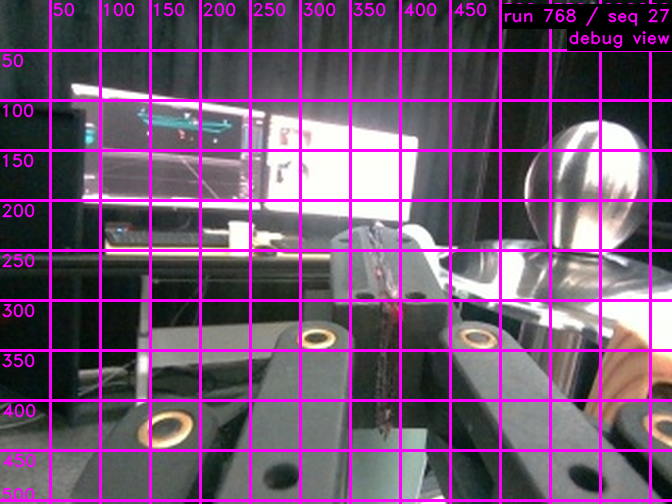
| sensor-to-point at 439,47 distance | 2.24 metres |
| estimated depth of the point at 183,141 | 1.44 metres |
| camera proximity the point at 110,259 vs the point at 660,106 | the point at 110,259 |
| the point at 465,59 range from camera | 2.32 metres |
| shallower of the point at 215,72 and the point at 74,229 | the point at 74,229 |
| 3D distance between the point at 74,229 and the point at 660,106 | 1.65 metres |
